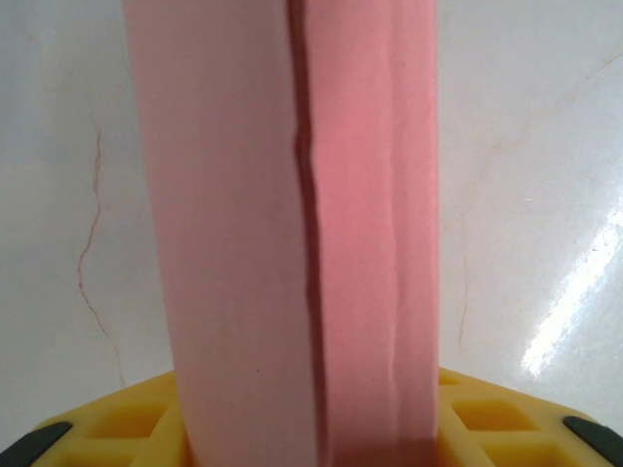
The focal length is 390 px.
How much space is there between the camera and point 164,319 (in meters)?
0.17

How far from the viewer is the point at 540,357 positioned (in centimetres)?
15.3

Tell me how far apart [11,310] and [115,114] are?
10.7 cm

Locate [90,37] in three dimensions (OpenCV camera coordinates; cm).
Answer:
(-9.0, -8.0, 15.7)

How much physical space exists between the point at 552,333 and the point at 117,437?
6.01 inches

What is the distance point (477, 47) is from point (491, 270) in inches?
3.25

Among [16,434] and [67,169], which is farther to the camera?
[16,434]

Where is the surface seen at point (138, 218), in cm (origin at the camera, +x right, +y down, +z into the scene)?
(-7.4, -0.6, 16.7)

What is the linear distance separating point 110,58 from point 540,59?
16.4cm

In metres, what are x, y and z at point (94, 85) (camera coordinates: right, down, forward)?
(-0.090, -0.061, 0.160)

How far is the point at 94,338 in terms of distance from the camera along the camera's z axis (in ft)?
0.58

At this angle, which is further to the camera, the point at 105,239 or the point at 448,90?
the point at 105,239

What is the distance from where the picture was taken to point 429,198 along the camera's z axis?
53mm

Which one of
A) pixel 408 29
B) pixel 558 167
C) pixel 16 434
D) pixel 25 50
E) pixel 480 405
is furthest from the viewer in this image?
pixel 16 434

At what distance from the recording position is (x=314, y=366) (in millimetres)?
53

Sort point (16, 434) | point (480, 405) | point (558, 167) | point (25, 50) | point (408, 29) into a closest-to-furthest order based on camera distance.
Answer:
point (408, 29) < point (480, 405) < point (558, 167) < point (25, 50) < point (16, 434)

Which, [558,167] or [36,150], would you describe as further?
[36,150]

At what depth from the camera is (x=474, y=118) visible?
0.14 metres

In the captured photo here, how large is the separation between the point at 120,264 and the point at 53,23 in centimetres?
10.3

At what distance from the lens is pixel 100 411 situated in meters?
0.07

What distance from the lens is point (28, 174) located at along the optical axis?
170mm

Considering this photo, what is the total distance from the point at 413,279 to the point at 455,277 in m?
0.11

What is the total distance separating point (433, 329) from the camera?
55 mm
